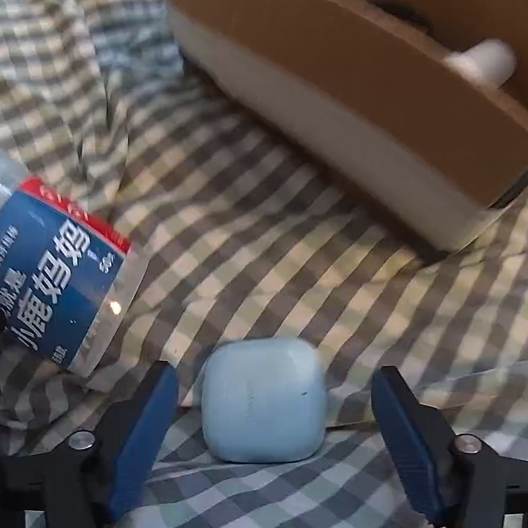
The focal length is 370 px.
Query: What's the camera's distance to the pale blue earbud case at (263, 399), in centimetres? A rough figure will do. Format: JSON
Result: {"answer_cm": 12}
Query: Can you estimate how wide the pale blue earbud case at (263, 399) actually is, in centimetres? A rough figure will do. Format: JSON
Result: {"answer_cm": 5}
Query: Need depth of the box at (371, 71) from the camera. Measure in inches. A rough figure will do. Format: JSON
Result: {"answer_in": 4}
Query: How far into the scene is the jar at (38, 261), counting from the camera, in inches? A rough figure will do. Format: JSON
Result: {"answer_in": 4}
